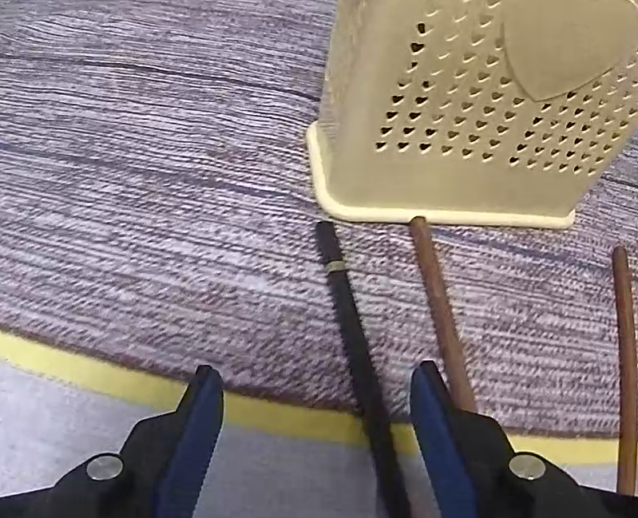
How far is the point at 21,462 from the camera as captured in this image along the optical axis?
0.390 feet

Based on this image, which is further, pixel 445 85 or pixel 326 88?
pixel 326 88

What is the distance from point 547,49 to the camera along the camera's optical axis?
0.446 ft

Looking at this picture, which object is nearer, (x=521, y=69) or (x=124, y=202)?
(x=521, y=69)

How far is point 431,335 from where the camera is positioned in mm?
172

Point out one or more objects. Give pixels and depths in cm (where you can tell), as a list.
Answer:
- yellow band (13, 353)
- cream perforated utensil basket (509, 65): 14.3 cm

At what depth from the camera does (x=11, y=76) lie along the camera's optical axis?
223mm

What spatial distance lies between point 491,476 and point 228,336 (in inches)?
4.01

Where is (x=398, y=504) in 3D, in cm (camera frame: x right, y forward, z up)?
(2.4, 13.3, -7.4)

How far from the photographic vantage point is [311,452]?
5.53 inches

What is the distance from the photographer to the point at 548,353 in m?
0.176

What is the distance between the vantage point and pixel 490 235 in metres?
0.208

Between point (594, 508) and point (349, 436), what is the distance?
0.282ft

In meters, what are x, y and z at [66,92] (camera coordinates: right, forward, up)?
(-0.131, 0.219, 0.086)

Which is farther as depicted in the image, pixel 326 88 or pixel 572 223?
pixel 572 223

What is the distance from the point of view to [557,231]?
0.719 ft

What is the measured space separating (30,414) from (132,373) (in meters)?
0.037

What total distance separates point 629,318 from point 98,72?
293mm
